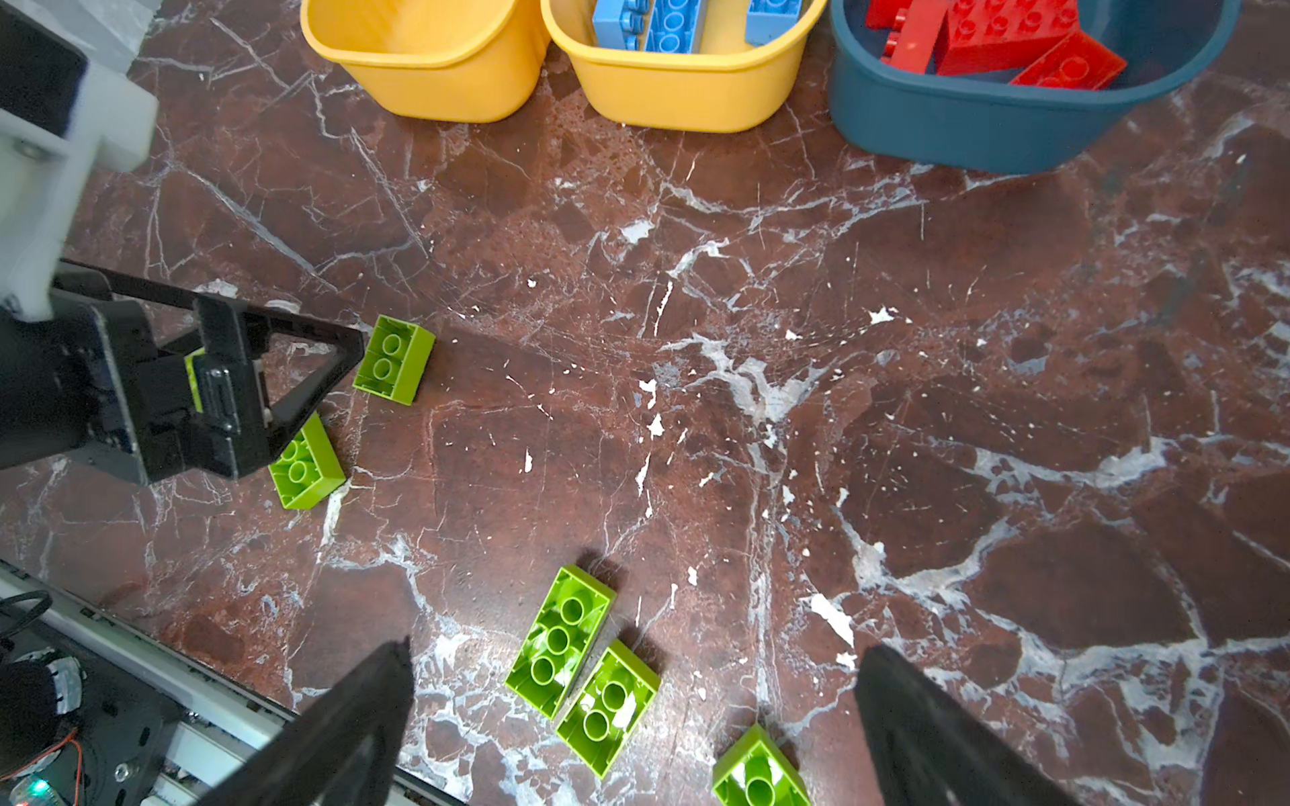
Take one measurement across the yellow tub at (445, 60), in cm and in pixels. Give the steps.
Actual size ≈ 13.4 cm
Edges: (333, 61), (542, 61)
Size in the image = 542 - 333 = 209 px
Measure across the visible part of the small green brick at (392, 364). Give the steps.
Actual size ≈ 5.0 cm
Edges: (381, 396), (408, 322)
Size in the image = √((408 - 381)² + (396 - 322)²) = 79 px
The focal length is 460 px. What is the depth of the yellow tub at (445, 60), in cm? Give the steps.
Depth = focal length · actual size / size in the image = 460 · 13.4 / 209 = 29.5 cm
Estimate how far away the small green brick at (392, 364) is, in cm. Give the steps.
Depth = focal length · actual size / size in the image = 460 · 5.0 / 79 = 29.1 cm
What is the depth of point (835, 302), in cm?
26.8
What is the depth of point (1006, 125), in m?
0.223
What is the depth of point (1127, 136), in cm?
25.4
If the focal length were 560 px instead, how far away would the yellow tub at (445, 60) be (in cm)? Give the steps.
Depth = focal length · actual size / size in the image = 560 · 13.4 / 209 = 35.9 cm
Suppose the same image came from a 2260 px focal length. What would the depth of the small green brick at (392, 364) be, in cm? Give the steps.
Depth = focal length · actual size / size in the image = 2260 · 5.0 / 79 = 143.0 cm
